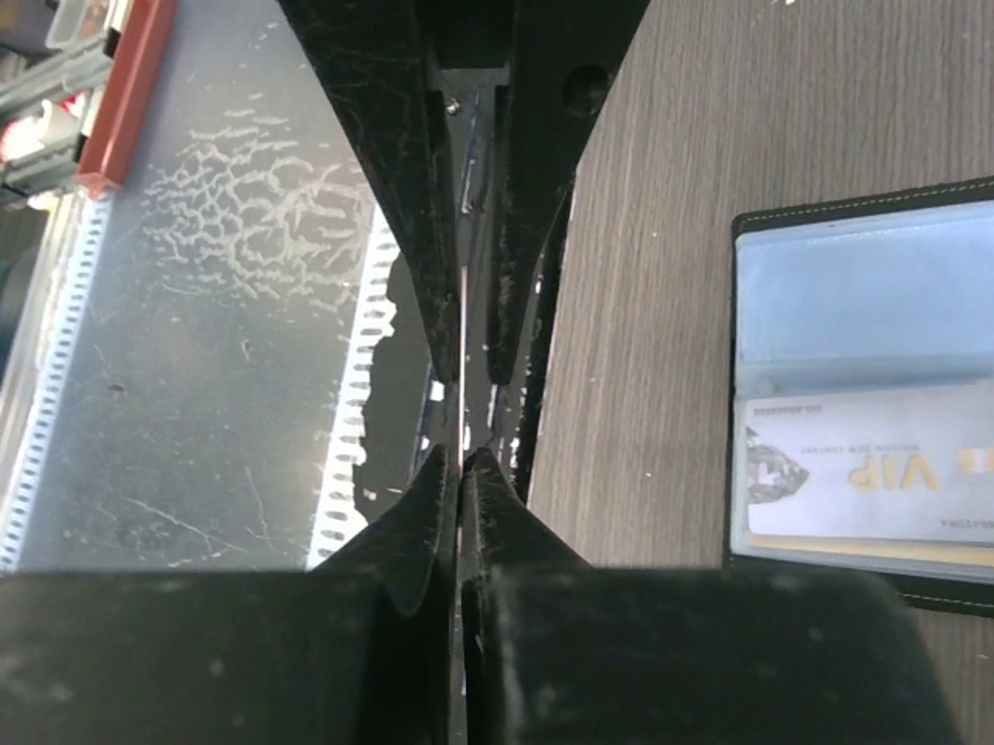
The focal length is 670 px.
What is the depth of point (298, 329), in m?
0.44
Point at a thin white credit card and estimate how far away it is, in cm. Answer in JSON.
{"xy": [898, 464], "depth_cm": 23.7}
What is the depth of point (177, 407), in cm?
48.9
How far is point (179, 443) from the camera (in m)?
0.48
